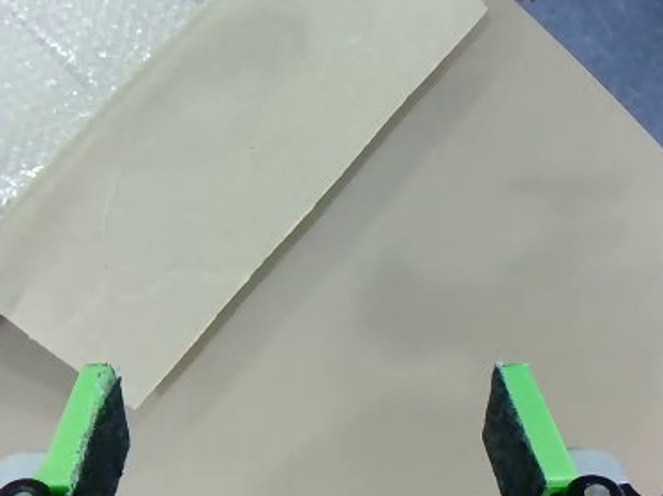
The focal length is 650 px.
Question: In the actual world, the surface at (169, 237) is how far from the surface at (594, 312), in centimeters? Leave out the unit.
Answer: 29.4

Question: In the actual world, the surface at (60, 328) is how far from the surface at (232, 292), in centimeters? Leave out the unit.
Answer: 10.2

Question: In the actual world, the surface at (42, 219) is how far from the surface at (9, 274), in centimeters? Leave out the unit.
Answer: 3.2

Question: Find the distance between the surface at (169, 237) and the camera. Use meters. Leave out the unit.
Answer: 0.337

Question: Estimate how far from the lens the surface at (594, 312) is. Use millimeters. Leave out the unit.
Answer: 434

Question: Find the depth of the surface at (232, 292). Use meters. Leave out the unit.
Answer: 0.373

